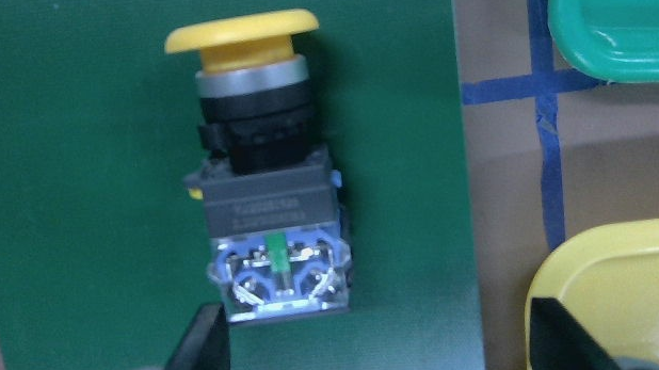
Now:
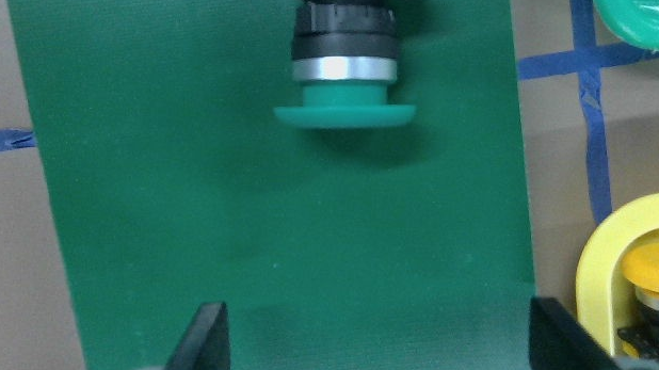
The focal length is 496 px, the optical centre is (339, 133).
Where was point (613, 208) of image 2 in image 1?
[566, 235]
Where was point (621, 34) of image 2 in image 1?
[574, 63]
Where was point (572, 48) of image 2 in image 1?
[529, 72]
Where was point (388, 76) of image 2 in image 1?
moved
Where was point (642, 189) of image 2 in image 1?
[595, 215]
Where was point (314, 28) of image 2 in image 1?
moved
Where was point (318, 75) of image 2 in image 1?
moved
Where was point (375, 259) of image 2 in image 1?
hidden
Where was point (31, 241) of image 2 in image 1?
out of view
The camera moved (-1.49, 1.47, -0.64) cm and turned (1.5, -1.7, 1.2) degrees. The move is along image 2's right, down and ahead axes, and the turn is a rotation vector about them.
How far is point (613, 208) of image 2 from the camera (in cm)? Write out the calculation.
In image 1: (566, 235)
Lens distortion: small
Without the rotation = (566, 235) rotated by (-1.5, 1.7, -1.2) degrees = (588, 245)
Shift in y = 245 - 208 = 37 px
Pixels from centre = 245 - 133 = 112 px
Depth = (focal length * move down - pixels from centre * move ahead) / shift = (496 * 1.47 - 112 * (-0.64)) / 37 = (729.12 - (-71.68)) / 37 = 800.8 / 37 = 21.6 cm
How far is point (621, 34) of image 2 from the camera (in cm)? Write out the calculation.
In image 1: (574, 63)
Lens distortion: small
Without the rotation = (574, 63) rotated by (-1.5, 1.7, -1.2) degrees = (590, 70)
Shift in y = 70 - 34 = 36 px
Pixels from centre = 70 - 133 = -63 px
Depth = (focal length * move down - pixels from centre * move ahead) / shift = (496 * 1.47 - (-63) * (-0.64)) / 36 = (729.12 - 40.32) / 36 = 688.8 / 36 = 19.1 cm
